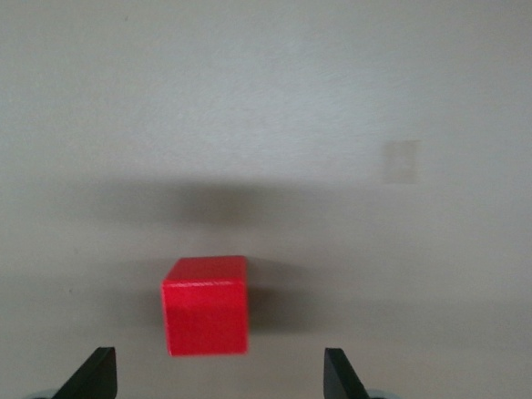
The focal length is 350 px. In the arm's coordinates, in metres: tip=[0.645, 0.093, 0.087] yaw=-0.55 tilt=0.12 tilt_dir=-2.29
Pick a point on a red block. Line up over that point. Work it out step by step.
Red block: pixel (206, 305)
Where the gripper would land: (226, 317)
Offset right in the picture ≈ -0.011 m
Offset up in the picture ≈ 0.008 m
Picture right, in the arm's axes = (cos(yaw), sin(yaw)) = (cos(-0.55), sin(-0.55)) = (0.853, -0.523)
Picture up, in the arm's axes = (-sin(yaw), cos(yaw)) = (0.523, 0.853)
Move = offset right × picture right + offset up × picture up = -0.011 × (0.853, -0.523) + 0.008 × (0.523, 0.853) = (-0.005, 0.013) m
Goal = tip + move = (0.645, 0.093) + (-0.005, 0.013) = (0.640, 0.106) m
Length of the move = √((-0.005)² + 0.013²) = 0.014 m
Lined up before moving (within 0.02 m)? 0.014 < 0.02, so yes
